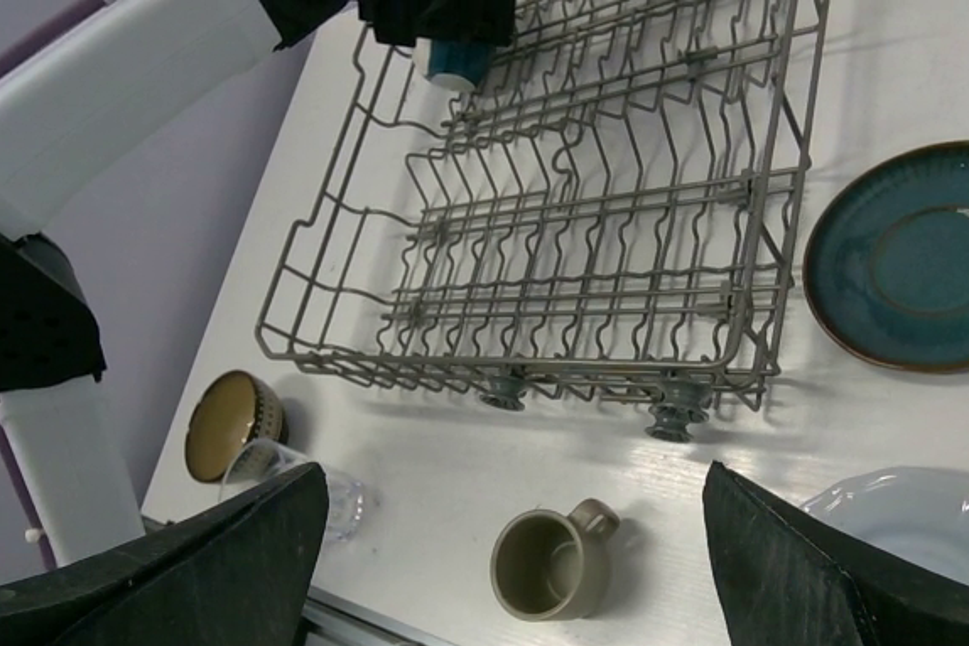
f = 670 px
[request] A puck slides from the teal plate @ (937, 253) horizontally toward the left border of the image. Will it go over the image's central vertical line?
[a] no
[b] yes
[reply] b
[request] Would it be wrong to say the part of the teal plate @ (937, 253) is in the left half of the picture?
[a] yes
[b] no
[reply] a
